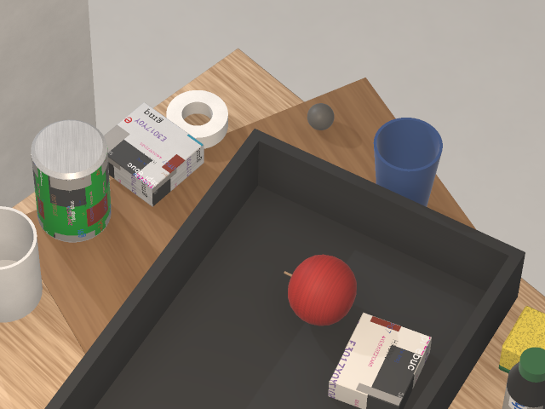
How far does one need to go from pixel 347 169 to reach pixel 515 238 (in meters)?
0.984

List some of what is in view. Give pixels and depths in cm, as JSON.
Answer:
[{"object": "ball", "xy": [320, 117], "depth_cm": 240.8}]

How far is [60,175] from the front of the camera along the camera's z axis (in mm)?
2250

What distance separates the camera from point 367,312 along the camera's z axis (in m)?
2.288

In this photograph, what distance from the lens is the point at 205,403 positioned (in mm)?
2221

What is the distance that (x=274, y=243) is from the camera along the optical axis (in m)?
2.336

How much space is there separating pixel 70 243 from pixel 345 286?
292 millimetres

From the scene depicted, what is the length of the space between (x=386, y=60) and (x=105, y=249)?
128.0 cm

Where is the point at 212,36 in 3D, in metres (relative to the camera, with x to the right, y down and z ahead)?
(-0.091, -0.256, 3.561)

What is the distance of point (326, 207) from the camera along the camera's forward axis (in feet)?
7.692

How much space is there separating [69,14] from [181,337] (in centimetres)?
59.5

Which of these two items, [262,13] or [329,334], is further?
[262,13]

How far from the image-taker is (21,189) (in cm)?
288.2

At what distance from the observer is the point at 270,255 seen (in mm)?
2327

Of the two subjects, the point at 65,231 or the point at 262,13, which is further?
the point at 262,13

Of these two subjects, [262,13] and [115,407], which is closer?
[115,407]

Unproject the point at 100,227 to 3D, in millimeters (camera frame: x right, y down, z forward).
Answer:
(-171, 22, 2332)

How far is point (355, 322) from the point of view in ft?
7.481
